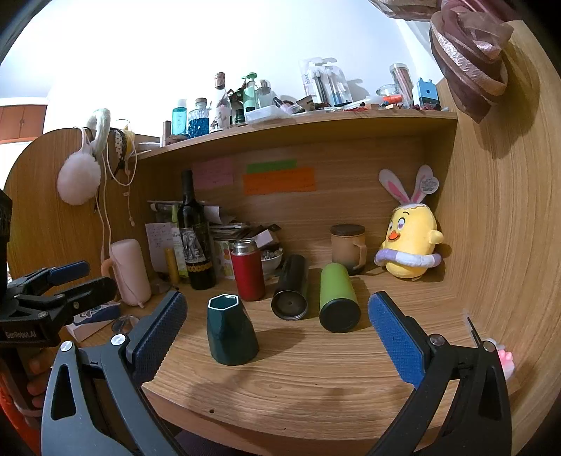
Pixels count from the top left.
> With respect to the green tumbler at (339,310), where is the mug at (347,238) in depth from the camera: farther or closer? Format: JSON
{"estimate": "farther"}
> In terms of width, is the red flask smaller than 1.1 in? Format: JSON
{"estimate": false}
> In the wrist camera image, does the green tumbler need to be moved right or left to be at the red flask? Format: JSON
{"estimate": "left"}
> In the wrist camera image, does the mug need to be moved right or left to be at the red flask? Format: JSON
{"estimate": "left"}
> To reach the green tumbler, which vertical direction in the picture must the mug travel? Format: JSON
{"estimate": "down"}
